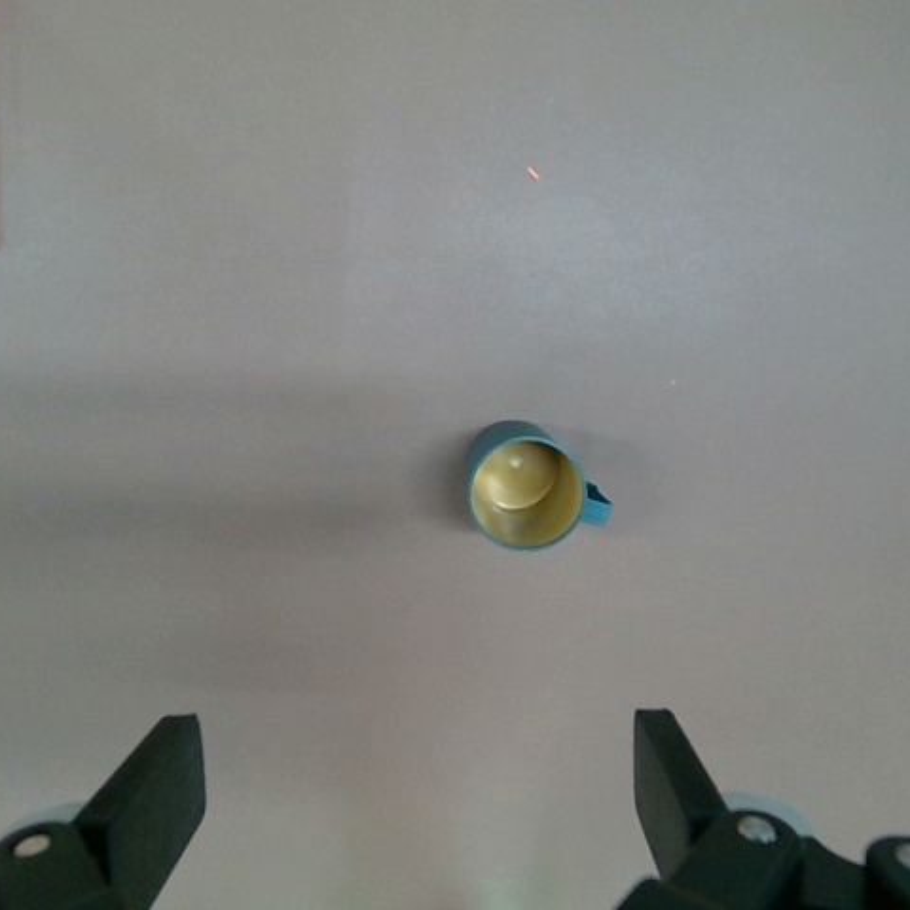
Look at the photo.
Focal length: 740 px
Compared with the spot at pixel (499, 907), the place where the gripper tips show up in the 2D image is higher.
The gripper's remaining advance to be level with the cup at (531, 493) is 42 cm.
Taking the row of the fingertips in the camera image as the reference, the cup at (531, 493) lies above it.
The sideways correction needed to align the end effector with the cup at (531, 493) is 7 cm right.
